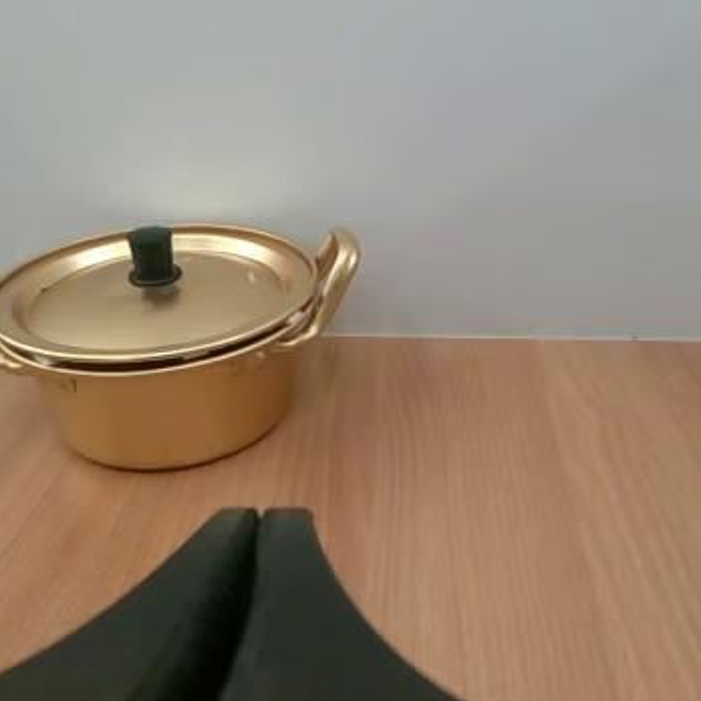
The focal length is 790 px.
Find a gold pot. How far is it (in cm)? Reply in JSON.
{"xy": [164, 367], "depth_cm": 33.8}
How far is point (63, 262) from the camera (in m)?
0.42
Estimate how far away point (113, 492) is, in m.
0.37
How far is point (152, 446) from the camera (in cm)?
36.8
